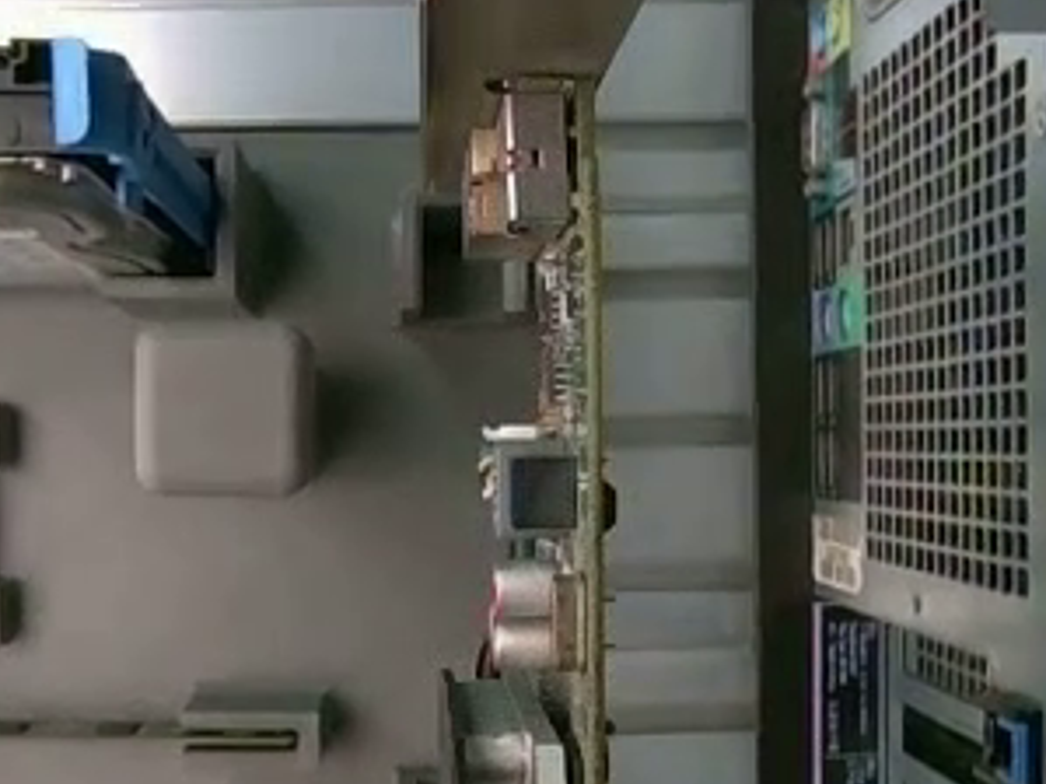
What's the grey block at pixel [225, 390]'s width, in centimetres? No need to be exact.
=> 3
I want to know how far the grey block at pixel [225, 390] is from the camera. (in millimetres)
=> 229
